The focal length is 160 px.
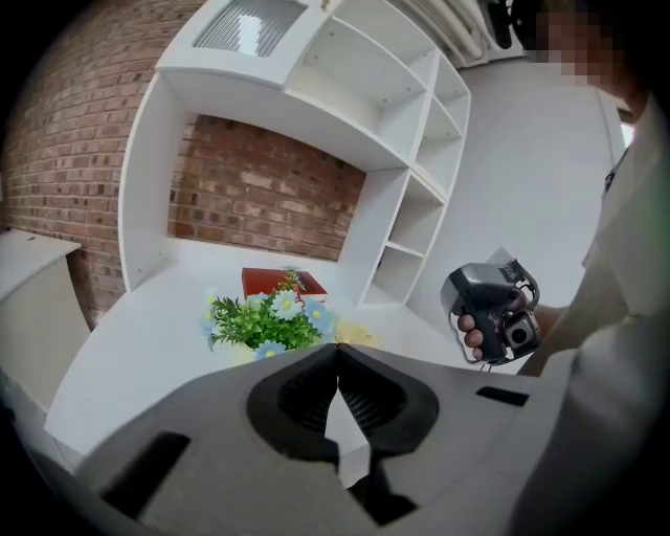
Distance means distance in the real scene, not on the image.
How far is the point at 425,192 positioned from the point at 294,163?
0.524 meters

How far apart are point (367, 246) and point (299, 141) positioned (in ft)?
1.627

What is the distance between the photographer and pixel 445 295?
0.140 m

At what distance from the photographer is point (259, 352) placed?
151 millimetres

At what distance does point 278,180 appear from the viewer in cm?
55.5

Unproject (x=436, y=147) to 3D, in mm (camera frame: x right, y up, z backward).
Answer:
(490, 586, -585)

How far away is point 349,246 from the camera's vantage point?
2.192 ft

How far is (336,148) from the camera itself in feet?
1.528

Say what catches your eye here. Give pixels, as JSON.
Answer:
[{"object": "pot", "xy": [262, 326]}]

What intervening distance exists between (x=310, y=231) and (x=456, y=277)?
64.3cm

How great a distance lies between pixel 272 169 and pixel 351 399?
68.7 cm

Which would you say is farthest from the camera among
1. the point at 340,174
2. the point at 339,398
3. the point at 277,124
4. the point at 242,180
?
the point at 340,174

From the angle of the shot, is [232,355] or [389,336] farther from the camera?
[389,336]

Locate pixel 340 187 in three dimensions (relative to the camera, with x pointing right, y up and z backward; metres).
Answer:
(0.023, 0.359, -0.674)

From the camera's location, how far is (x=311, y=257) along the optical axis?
0.753 m

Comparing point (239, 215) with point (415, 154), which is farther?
point (239, 215)

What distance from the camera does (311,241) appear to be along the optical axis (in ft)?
2.364

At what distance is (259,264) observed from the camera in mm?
571
